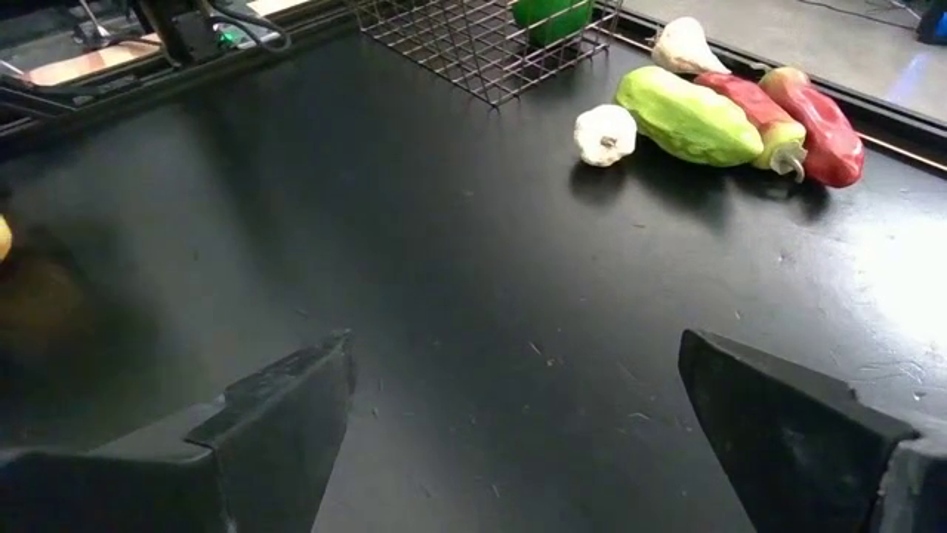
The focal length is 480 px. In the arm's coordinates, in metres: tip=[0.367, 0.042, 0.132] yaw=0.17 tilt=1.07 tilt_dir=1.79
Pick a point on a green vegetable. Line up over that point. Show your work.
Green vegetable: pixel (691, 120)
Going straight down, the gripper lands at: (535, 514)
Offset right in the image ~ 0.128 m
Offset up in the image ~ 0.243 m
Image right, in the arm's axes = (cos(yaw), sin(yaw)) = (cos(0.17), sin(0.17)) = (0.986, 0.169)
Image up, in the arm's axes = (-sin(yaw), cos(yaw)) = (-0.169, 0.986)
Move = offset right * image right + offset up * image up = 0.128 * (0.986, 0.169) + 0.243 * (-0.169, 0.986) = (0.085, 0.261) m
Target = tip + move = (0.367, 0.042) + (0.085, 0.261) = (0.452, 0.303) m
Distance to move = sqrt(0.085**2 + 0.261**2) = 0.274 m
Already lined up (within 0.02 m)? 0.274 >= 0.02, so no
